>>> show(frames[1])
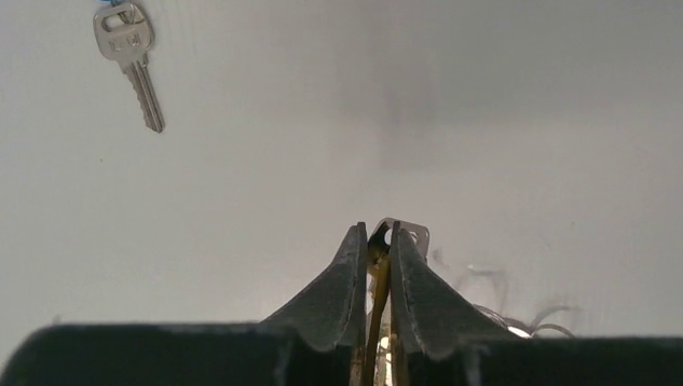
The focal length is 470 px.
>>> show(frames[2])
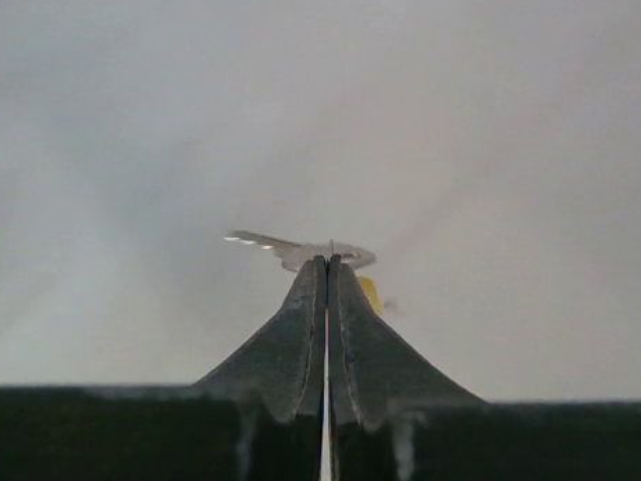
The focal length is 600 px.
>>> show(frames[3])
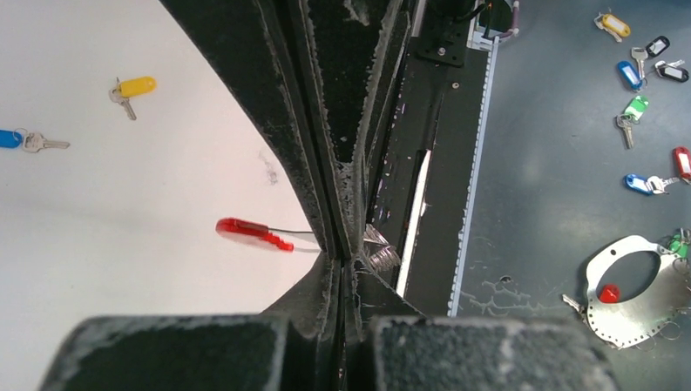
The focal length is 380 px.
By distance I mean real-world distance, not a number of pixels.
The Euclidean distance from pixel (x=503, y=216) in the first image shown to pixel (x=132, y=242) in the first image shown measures 171 mm.
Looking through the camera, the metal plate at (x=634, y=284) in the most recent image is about 490 mm away.
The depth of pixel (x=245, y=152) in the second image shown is 427 mm.
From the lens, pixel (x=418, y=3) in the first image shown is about 174 mm away.
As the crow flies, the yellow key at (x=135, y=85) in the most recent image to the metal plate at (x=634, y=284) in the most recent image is 712 mm.
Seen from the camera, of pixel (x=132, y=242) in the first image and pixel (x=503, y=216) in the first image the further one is pixel (x=132, y=242) in the first image.
